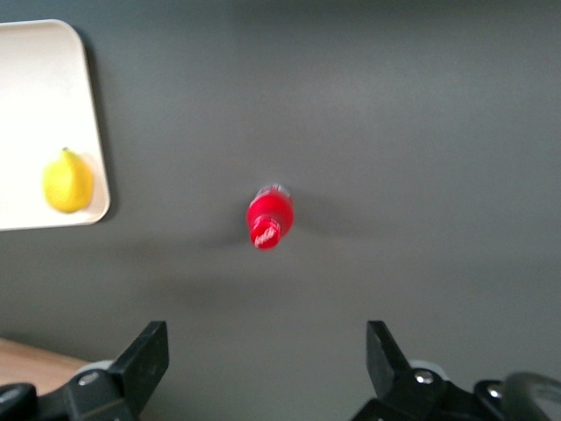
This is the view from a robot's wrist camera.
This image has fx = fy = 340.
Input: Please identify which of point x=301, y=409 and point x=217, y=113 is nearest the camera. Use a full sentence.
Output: Comparing point x=301, y=409 and point x=217, y=113, the smaller distance from the camera belongs to point x=217, y=113.
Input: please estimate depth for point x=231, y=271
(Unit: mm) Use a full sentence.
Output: The distance between the lens and point x=231, y=271 is 481 mm.
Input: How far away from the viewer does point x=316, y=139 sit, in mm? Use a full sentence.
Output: Point x=316, y=139 is at a depth of 450 mm.
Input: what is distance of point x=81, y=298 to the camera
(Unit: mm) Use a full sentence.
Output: The z-distance from the camera to point x=81, y=298 is 488 mm.
